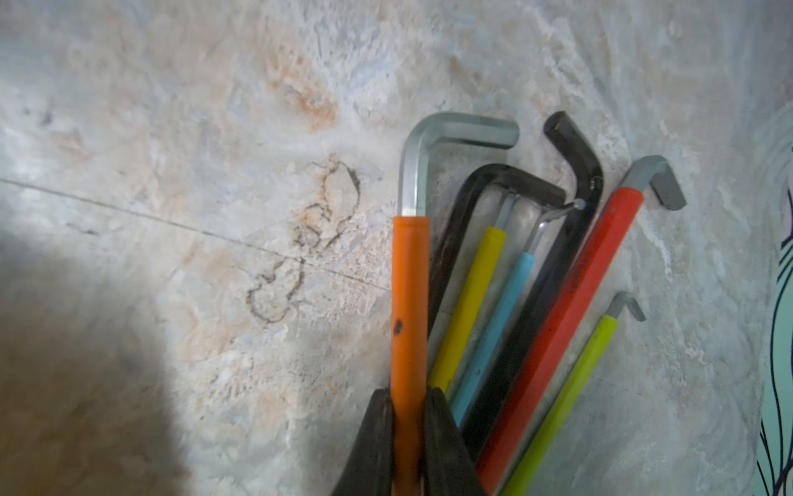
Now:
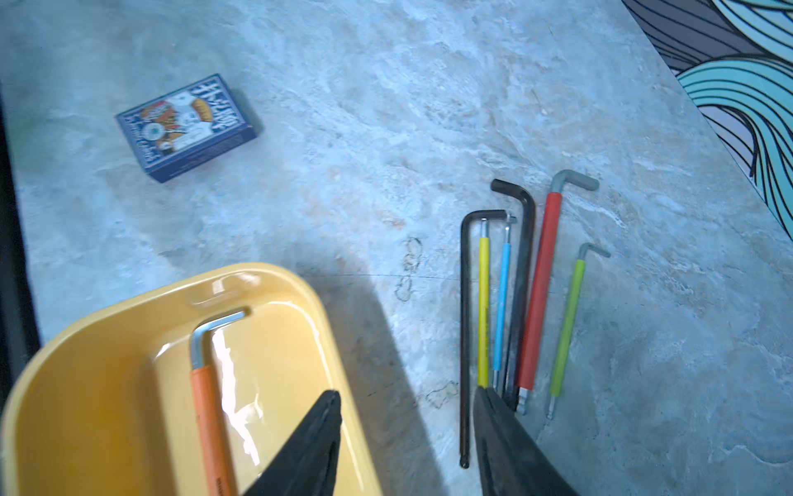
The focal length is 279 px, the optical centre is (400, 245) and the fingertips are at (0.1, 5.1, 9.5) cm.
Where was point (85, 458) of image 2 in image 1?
out of view
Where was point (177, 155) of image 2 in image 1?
out of view
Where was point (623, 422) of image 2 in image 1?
out of view
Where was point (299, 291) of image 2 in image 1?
out of view
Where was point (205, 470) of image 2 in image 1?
out of view
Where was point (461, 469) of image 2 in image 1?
out of view
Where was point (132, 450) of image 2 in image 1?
out of view
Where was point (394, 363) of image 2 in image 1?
[189, 472]
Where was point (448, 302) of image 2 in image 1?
[377, 344]
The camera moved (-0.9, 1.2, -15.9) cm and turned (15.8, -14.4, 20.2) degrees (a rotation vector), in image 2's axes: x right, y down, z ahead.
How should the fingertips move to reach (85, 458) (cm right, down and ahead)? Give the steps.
Match in image 1: out of view, so can't triangulate
Depth by eye ≈ 16.1 cm
Right of the camera ≈ -18.3 cm
Down from the camera ≈ 11.5 cm
Offset = (right, down, depth) - fingertips = (-18.3, 11.5, 16.1) - (0.1, 5.1, 9.5) = (-18.4, 6.4, 6.6) cm
If I closed now, would that point be between the fingertips? no
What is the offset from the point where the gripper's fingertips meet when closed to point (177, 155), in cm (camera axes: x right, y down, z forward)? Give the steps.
Match in image 1: out of view, so can't triangulate
Depth by eye ≈ 23.2 cm
Right of the camera ≈ -18.7 cm
Down from the camera ≈ -7.0 cm
Offset = (right, down, depth) - fingertips = (-18.7, -7.0, 23.2) - (0.1, 5.1, 9.5) = (-18.8, -12.1, 13.7) cm
If I closed now, would that point be between the fingertips? no
